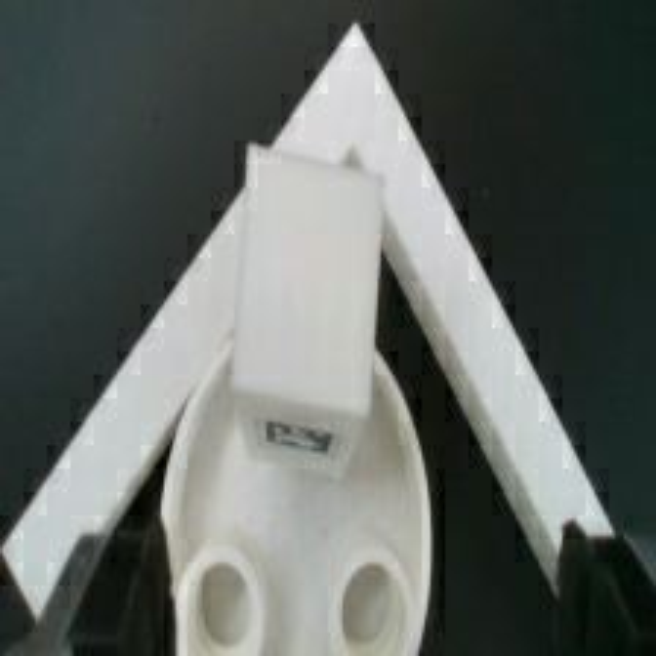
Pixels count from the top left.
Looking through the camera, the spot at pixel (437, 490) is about 8 in away.
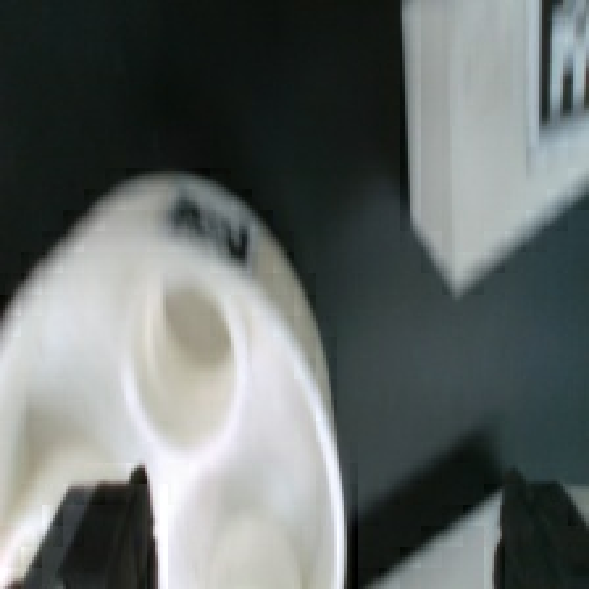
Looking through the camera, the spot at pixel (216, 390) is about 5 in away.
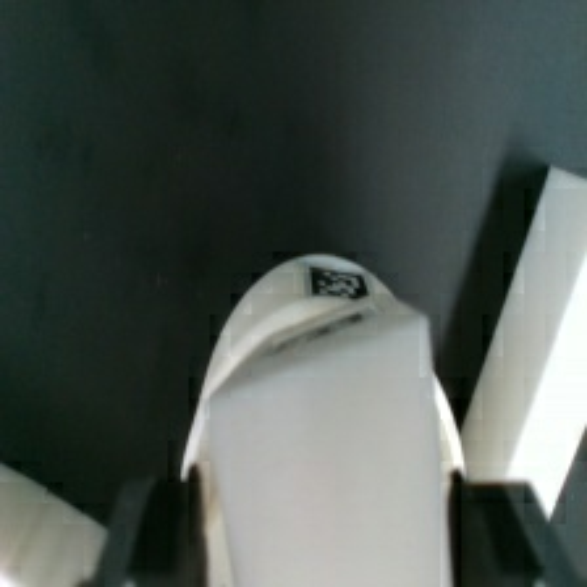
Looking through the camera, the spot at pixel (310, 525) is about 3 in away.
